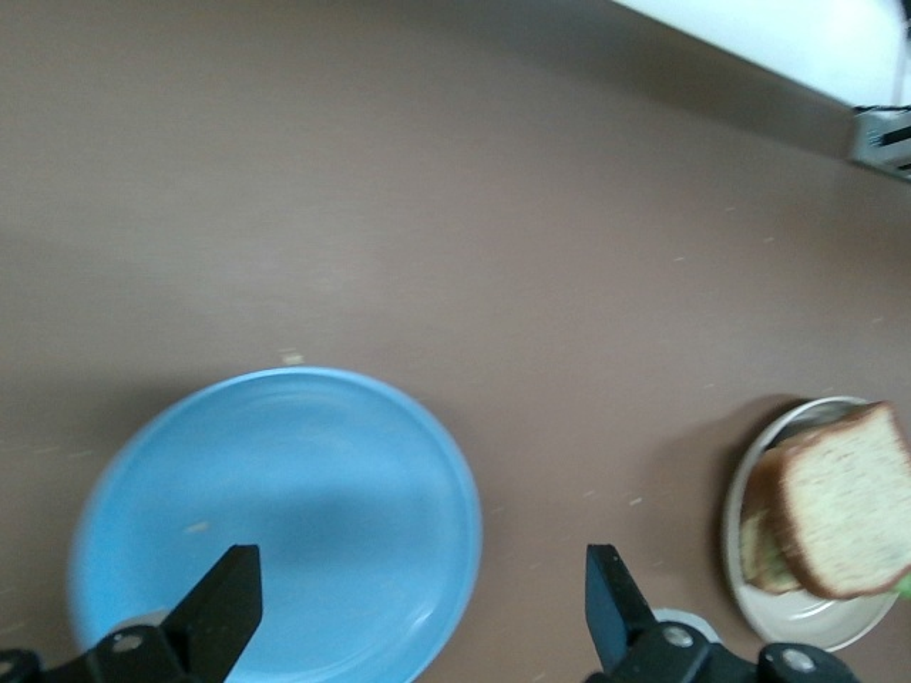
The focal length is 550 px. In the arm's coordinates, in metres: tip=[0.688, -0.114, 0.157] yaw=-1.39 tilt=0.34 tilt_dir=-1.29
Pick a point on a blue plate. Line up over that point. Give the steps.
Blue plate: pixel (318, 466)
Spot straight below the gripper: (352, 444)
Offset right in the image ~ -0.019 m
Offset up in the image ~ -0.011 m
Image right, in the arm's axes = (cos(yaw), sin(yaw)) = (cos(-1.39), sin(-1.39)) = (0.180, -0.984)
Image up, in the arm's axes = (-sin(yaw), cos(yaw)) = (0.984, 0.180)
Move = offset right * image right + offset up * image up = -0.019 * (0.180, -0.984) + (-0.011) * (0.984, 0.180) = (-0.014, 0.017) m
New position = tip + move = (0.688, -0.114) + (-0.014, 0.017) = (0.674, -0.097) m
Distance to move = sqrt((-0.014)**2 + 0.017**2) = 0.022 m
Lined up already (within 0.02 m)? 0.022 >= 0.02, so no
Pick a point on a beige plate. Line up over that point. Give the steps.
Beige plate: pixel (792, 618)
Spot straight below the gripper: (352, 444)
Offset right in the image ~ 0.332 m
Offset up in the image ~ -0.166 m
Image right, in the arm's axes = (cos(yaw), sin(yaw)) = (cos(-1.39), sin(-1.39)) = (0.180, -0.984)
Image up, in the arm's axes = (-sin(yaw), cos(yaw)) = (0.984, 0.180)
Move = offset right * image right + offset up * image up = 0.332 * (0.180, -0.984) + (-0.166) * (0.984, 0.180) = (-0.104, -0.357) m
New position = tip + move = (0.688, -0.114) + (-0.104, -0.357) = (0.584, -0.471) m
Distance to move = sqrt((-0.104)**2 + (-0.357)**2) = 0.372 m
Lined up already (within 0.02 m)? 0.372 >= 0.02, so no
